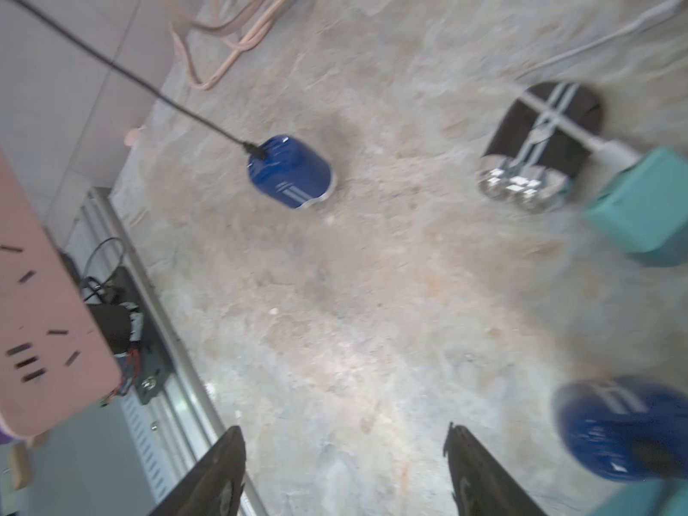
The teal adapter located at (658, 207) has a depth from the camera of 14.9 centimeters.
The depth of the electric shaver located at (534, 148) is 18.0 centimeters.
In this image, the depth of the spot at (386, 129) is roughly 27.0 centimeters.
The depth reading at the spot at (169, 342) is 37.3 centimeters.
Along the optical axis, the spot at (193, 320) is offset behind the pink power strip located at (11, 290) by 22.8 centimeters.
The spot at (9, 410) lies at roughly 11.7 centimeters from the camera.
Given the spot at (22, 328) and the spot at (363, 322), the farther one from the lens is the spot at (363, 322).
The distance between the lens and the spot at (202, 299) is 35.7 centimeters.
